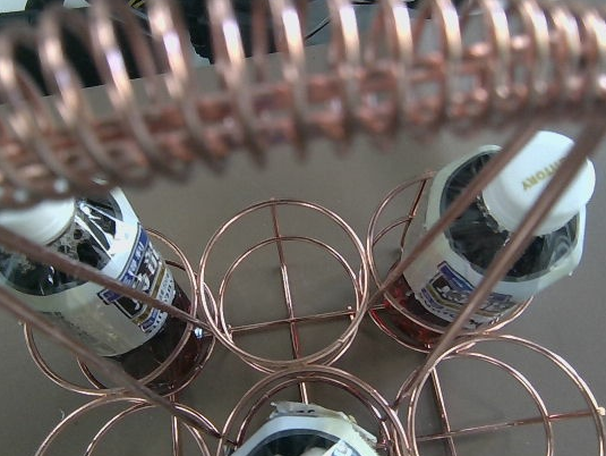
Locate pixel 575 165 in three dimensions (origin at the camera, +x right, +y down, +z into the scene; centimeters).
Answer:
(3.9, -0.9, 7.7)

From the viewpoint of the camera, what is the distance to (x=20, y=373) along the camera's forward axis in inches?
14.21

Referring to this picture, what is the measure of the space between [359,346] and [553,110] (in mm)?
317

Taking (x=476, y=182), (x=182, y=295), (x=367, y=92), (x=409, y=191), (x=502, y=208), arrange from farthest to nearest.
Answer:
(x=409, y=191) → (x=182, y=295) → (x=502, y=208) → (x=476, y=182) → (x=367, y=92)

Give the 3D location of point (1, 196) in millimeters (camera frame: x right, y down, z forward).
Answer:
(-35, -4, 60)

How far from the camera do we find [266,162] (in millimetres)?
419

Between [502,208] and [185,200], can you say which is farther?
[185,200]

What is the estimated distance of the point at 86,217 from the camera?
0.639 feet

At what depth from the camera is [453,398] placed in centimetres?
35.2

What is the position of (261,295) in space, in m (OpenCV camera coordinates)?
(-0.030, 0.049, 0.381)

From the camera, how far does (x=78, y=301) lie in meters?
0.20

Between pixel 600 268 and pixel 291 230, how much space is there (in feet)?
0.73

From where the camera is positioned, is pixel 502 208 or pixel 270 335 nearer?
pixel 502 208

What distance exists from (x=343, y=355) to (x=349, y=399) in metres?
0.03

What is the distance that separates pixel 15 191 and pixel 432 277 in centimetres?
19.6

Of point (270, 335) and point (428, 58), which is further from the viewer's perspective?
point (270, 335)

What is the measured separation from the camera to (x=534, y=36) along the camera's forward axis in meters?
0.06

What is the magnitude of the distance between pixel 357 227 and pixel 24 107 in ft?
1.15

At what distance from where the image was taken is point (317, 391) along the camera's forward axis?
1.153 feet

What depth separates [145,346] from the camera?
263 mm

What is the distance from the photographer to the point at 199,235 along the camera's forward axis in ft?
1.30

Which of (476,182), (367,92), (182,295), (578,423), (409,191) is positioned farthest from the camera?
(409,191)

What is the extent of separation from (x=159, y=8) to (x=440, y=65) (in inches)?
1.24
